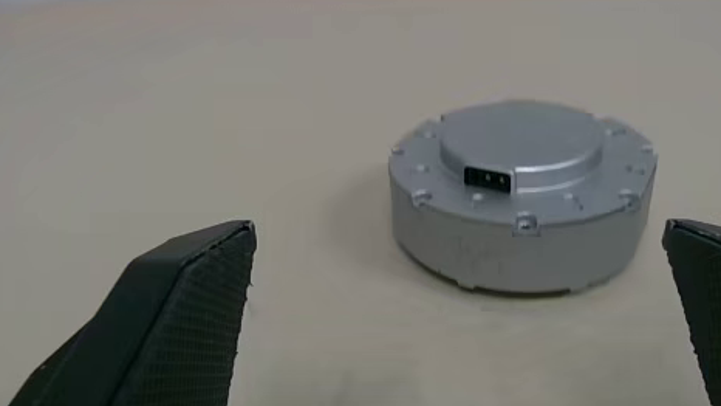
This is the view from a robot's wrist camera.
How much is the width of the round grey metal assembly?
about 3.0 in
